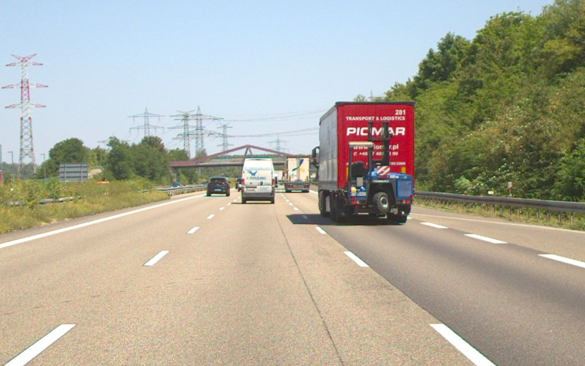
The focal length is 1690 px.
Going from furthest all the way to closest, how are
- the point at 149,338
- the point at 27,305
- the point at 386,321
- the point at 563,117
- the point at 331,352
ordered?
the point at 563,117
the point at 27,305
the point at 386,321
the point at 149,338
the point at 331,352

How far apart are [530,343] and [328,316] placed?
337 centimetres

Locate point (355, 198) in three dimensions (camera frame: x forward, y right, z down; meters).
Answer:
(54.56, 2.01, 0.49)

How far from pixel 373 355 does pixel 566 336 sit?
2.60 meters

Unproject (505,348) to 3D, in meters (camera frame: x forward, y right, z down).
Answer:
(15.10, 1.89, 1.46)

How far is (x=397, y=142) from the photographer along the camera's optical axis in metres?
54.7

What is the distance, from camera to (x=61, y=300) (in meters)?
20.9

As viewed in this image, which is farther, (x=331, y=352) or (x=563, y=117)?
(x=563, y=117)

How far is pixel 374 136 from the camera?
54.7 m

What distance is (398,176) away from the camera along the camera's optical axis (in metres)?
53.4

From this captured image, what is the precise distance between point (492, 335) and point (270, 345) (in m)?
2.31

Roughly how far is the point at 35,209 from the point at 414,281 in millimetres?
31498

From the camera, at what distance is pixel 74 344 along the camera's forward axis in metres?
15.3

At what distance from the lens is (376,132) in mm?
54669

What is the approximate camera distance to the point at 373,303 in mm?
20236

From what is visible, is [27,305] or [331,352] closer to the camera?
[331,352]

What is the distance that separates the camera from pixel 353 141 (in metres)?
54.3

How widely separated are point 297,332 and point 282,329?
0.28m

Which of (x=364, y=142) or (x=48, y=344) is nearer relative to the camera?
(x=48, y=344)

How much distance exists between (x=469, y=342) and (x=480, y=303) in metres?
4.78

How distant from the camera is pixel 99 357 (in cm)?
1418

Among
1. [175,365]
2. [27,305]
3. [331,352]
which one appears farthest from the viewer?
[27,305]

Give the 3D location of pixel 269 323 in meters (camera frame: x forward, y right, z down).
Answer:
(17.60, -0.24, 1.45)
